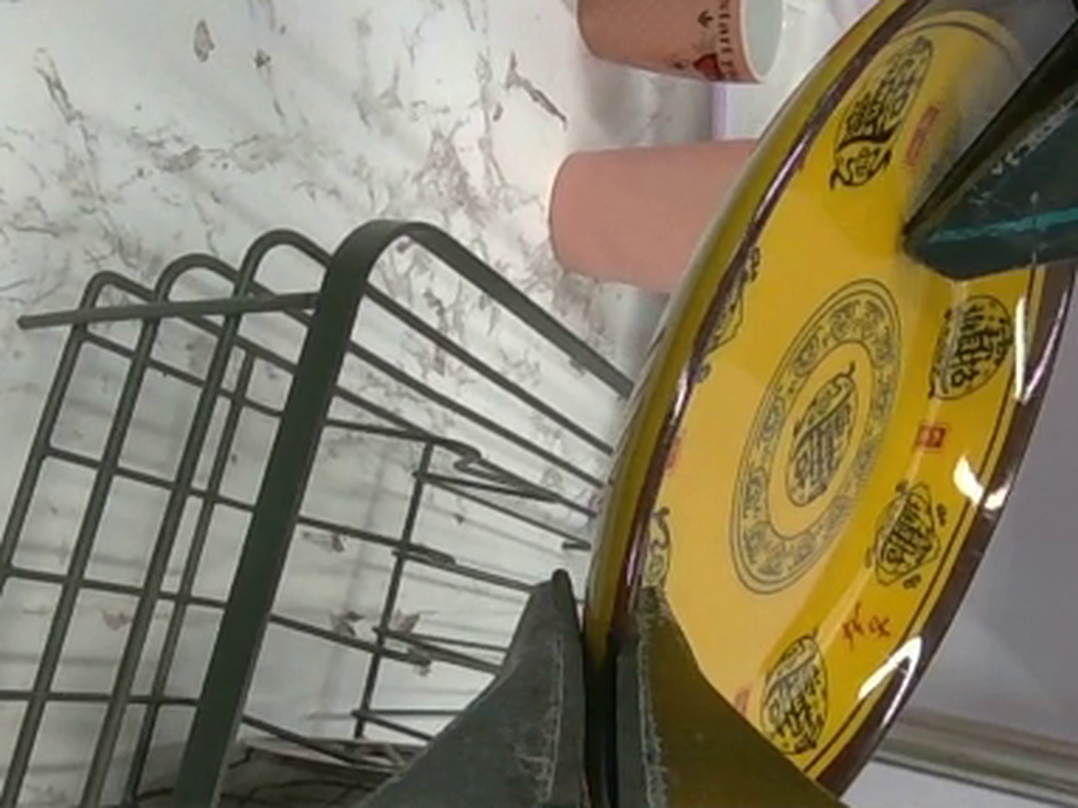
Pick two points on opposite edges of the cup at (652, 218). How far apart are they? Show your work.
Physical span ≈ 6.9 cm
Edge pixels: (649, 147), (657, 293)
Span in the image = √((657 − 649)² + (293 − 147)²) = 146 px
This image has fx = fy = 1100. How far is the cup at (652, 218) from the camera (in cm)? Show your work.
Distance from the camera = focal length × physical span ÷ span in the image = 1100 × 6.9 ÷ 146 = 52.0 cm
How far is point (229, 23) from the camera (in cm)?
33.0
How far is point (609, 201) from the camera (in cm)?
52.1
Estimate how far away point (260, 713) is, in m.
0.388
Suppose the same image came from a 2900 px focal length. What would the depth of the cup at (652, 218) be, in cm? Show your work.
Distance from the camera = focal length × physical span ÷ span in the image = 2900 × 6.9 ÷ 146 = 137.1 cm
